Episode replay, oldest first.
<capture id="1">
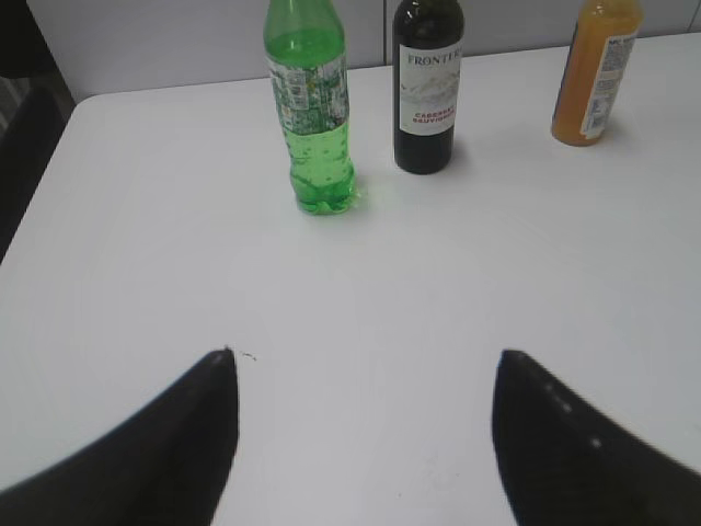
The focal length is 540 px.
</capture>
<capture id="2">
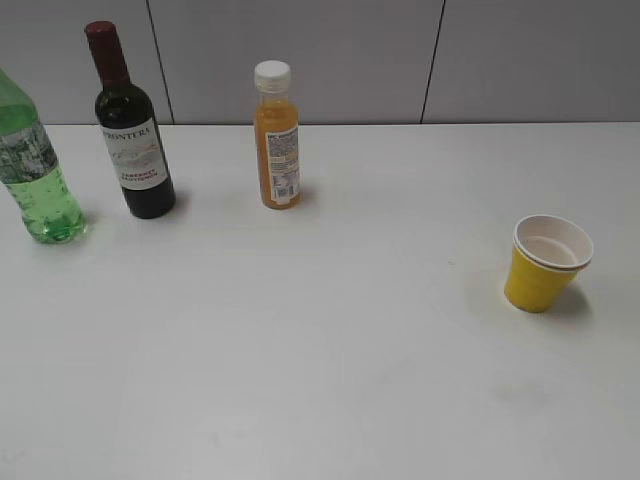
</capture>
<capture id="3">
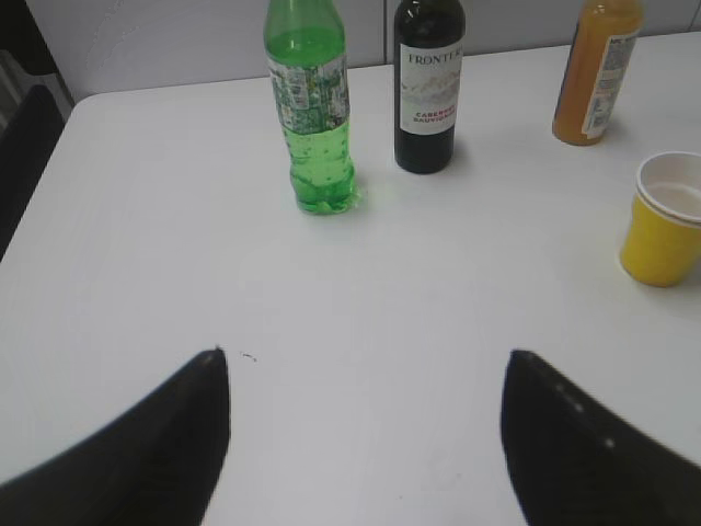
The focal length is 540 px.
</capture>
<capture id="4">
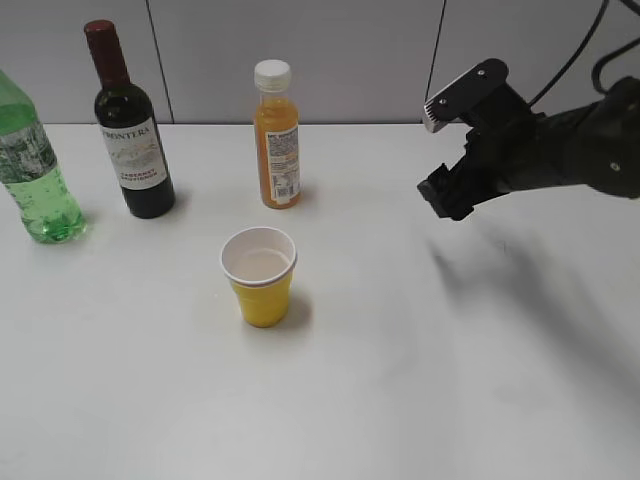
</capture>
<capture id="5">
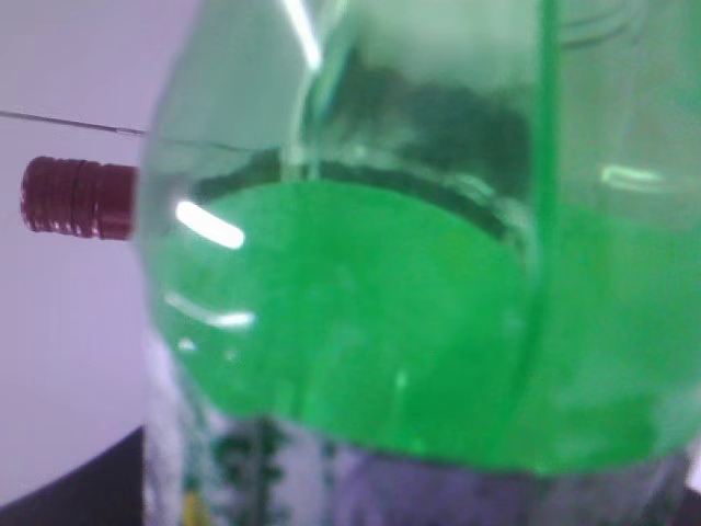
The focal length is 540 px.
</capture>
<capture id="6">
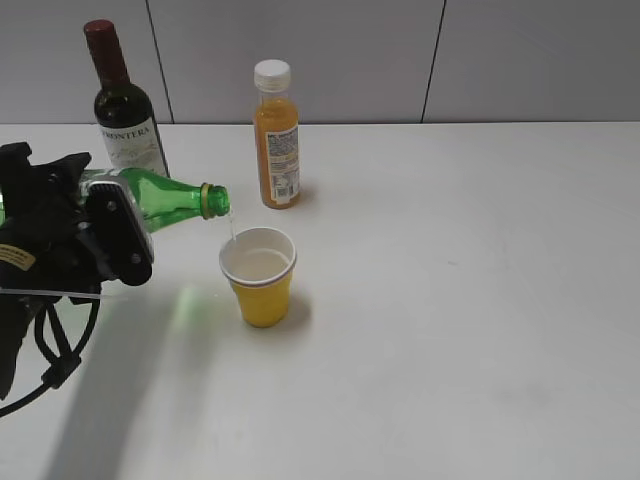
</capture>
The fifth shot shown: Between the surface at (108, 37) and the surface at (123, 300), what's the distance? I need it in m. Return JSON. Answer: {"result_m": 0.201}
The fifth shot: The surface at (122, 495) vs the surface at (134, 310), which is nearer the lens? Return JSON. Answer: {"result": "surface at (122, 495)"}
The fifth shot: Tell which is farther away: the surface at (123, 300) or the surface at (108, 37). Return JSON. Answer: {"result": "surface at (123, 300)"}
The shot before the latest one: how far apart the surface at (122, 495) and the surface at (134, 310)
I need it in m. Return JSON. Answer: {"result_m": 0.410}
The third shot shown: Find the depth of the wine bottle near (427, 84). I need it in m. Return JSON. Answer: {"result_m": 0.461}
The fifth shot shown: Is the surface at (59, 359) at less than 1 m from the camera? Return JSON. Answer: {"result": true}
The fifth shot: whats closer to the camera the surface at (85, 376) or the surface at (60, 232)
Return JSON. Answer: {"result": "surface at (60, 232)"}
